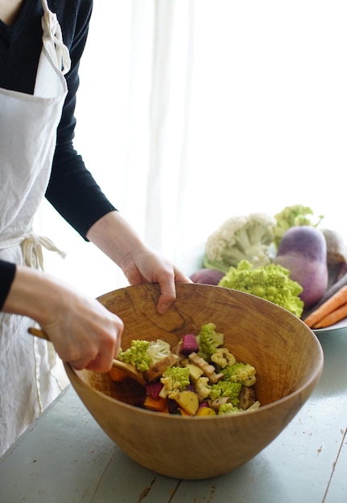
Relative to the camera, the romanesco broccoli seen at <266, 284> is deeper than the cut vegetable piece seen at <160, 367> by 26 cm.
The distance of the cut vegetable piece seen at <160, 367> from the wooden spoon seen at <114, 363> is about 7 cm.
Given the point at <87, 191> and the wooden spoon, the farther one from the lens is the point at <87, 191>.
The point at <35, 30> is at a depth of 119 cm.
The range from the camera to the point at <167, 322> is 122 cm.
